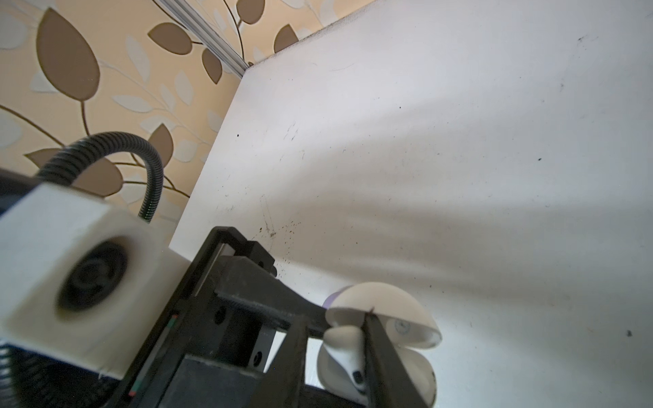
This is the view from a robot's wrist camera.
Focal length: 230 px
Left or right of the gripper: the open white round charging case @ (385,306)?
Right
